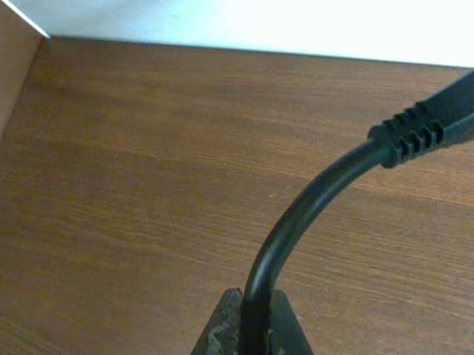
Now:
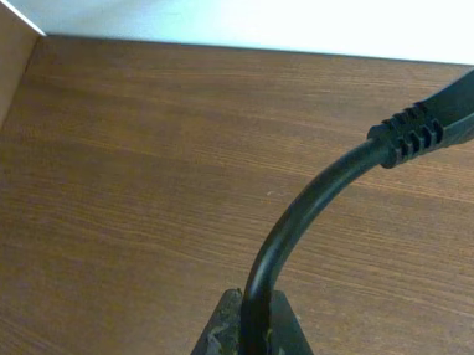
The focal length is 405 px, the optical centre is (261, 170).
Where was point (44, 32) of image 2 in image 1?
[47, 34]
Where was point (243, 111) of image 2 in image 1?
[246, 113]
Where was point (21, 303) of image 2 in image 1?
[23, 304]
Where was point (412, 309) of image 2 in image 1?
[414, 312]
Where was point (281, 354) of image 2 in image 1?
on the gripper
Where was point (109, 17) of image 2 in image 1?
[113, 20]
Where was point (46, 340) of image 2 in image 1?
[48, 341]
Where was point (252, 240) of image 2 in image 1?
[254, 242]
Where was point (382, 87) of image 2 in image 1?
[385, 90]
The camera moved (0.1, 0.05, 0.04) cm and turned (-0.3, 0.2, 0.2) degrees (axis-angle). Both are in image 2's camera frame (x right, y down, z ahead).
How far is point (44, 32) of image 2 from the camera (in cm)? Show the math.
In image 1: (47, 34)
Lens distortion: small
Without the rotation = (47, 34) rotated by (0.3, -0.2, -0.2) degrees = (44, 32)
Parallax in x = 44 − 44 = 0 px, too small to triangulate
Estimated depth ≈ 56.7 cm
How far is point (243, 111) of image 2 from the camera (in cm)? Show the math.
In image 1: (246, 113)
Lens distortion: small
Without the rotation = (246, 113) rotated by (0.3, -0.2, -0.2) degrees = (244, 111)
Parallax in x = 244 − 243 = 1 px, too small to triangulate
Estimated depth ≈ 46.5 cm
